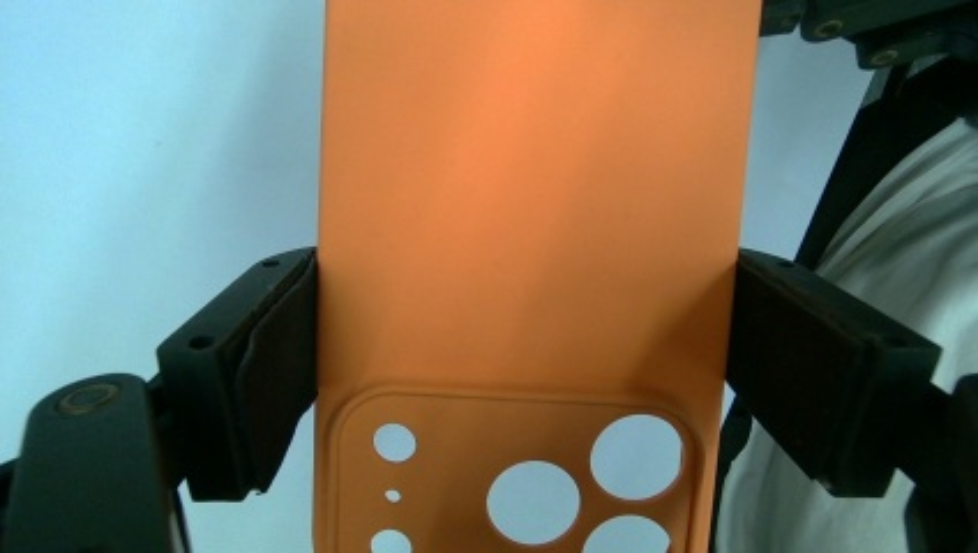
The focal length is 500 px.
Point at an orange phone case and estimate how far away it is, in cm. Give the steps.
Position in the image: (533, 120)
Edges: (321, 272), (731, 280)
Apparent size = √((731 − 321)² + (280 − 272)²) = 410 px
Actual size ≈ 6.9 cm
Depth = focal length × actual size / apparent size = 500 × 6.9 / 410 = 8.4 cm
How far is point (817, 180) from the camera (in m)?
0.224
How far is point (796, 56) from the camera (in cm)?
21.9
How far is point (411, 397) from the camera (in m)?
0.083
